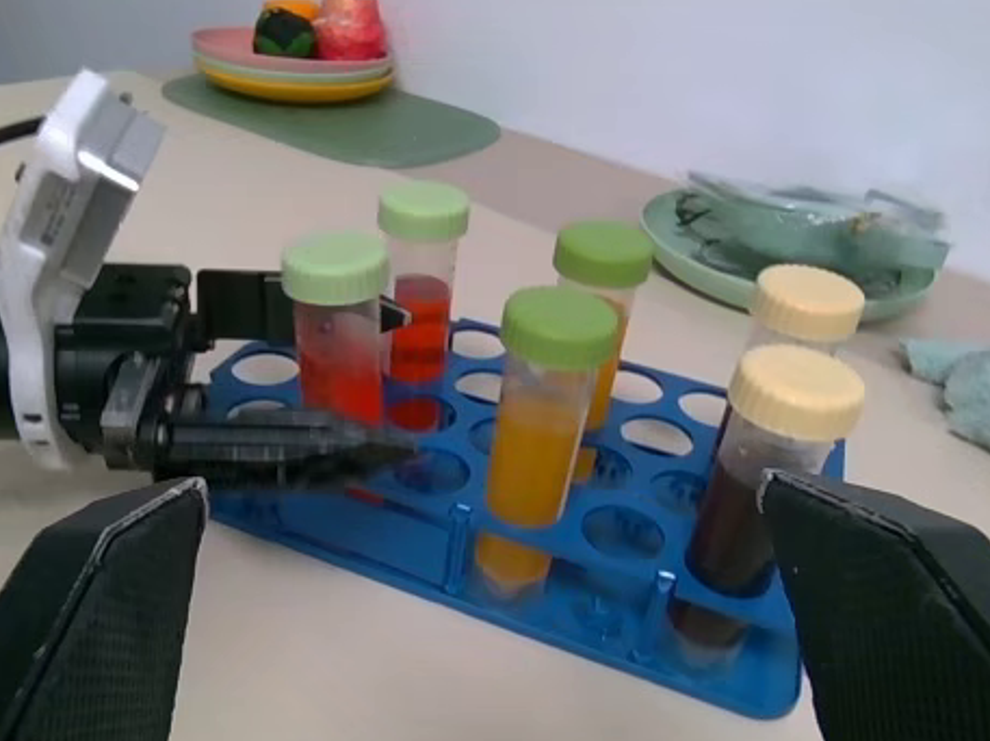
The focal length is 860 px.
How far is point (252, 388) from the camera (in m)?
0.338
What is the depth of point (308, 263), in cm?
26.1
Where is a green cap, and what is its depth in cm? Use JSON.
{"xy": [603, 254], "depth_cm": 28.8}
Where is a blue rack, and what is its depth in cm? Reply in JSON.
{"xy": [406, 529], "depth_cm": 29.9}
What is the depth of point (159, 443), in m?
0.248
